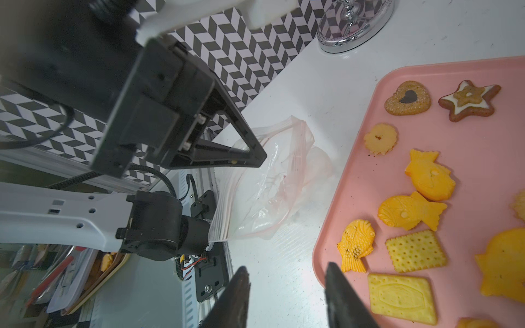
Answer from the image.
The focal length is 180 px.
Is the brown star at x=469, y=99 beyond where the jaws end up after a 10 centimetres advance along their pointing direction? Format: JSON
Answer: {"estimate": true}
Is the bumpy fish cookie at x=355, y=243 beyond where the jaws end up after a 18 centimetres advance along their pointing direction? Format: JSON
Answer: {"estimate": false}
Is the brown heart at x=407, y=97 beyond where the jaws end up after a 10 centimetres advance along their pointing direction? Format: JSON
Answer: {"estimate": true}
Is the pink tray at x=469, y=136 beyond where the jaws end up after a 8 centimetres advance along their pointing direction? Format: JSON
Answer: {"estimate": true}
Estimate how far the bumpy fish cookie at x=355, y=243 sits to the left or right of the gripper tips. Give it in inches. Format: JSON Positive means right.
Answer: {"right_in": 3.6}
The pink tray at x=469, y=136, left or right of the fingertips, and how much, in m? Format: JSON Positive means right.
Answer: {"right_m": 0.215}
